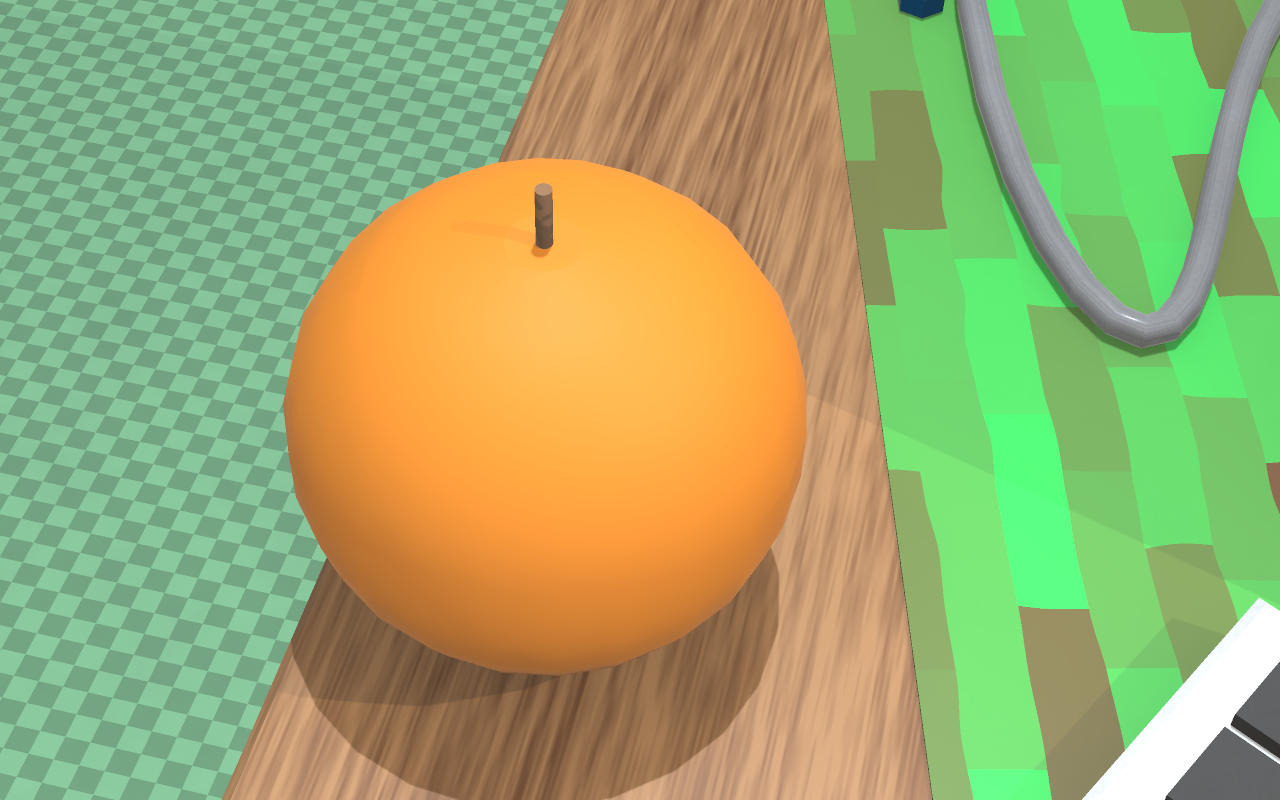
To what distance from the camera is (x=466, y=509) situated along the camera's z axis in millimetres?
266

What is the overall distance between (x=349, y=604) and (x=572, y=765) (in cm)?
4.8

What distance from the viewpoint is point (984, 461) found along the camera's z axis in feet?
1.14

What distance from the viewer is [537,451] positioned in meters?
0.26

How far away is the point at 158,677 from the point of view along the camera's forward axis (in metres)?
1.30

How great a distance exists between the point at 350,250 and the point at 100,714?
106.2cm

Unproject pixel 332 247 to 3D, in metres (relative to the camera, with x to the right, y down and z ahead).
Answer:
(-0.249, -0.124, 1.574)

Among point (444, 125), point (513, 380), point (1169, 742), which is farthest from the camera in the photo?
point (444, 125)

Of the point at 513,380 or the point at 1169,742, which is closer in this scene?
the point at 513,380

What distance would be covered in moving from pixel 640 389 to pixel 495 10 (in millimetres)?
1566

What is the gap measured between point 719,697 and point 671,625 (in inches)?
1.27

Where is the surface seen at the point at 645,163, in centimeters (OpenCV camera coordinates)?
(0.1, -4.8, 39.7)

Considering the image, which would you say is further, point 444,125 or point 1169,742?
point 444,125

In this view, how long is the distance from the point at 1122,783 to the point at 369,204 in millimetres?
1372

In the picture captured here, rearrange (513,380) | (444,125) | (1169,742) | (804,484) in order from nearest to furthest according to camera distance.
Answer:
1. (513,380)
2. (1169,742)
3. (804,484)
4. (444,125)

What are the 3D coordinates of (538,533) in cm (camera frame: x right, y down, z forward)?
(-1.4, 1.8, 26.6)

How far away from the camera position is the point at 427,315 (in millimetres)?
270

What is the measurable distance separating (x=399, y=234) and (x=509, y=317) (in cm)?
2.6

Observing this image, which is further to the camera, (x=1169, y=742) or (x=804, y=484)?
(x=804, y=484)

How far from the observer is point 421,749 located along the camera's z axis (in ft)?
1.00

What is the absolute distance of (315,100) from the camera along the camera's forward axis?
5.560 ft

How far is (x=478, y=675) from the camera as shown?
31.4 cm

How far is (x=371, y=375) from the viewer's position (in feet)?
0.89
